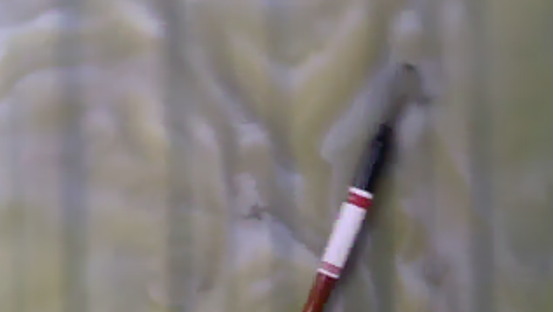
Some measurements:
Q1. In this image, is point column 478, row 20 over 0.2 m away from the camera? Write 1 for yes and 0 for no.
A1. 1

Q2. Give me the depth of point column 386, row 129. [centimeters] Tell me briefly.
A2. The distance between the lens and point column 386, row 129 is 31.0 cm.

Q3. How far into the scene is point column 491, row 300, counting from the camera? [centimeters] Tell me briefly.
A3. In camera coordinates, point column 491, row 300 has a depth of 30.6 cm.

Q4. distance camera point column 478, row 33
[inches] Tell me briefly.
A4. Relative to the camera, point column 478, row 33 sits at a depth of 12.3 in.

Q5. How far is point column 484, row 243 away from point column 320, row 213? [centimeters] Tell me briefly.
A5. The real-world distance between point column 484, row 243 and point column 320, row 213 is approximately 6.6 cm.

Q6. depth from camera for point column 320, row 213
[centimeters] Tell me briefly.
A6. Looking through the camera, point column 320, row 213 is about 30.7 cm away.

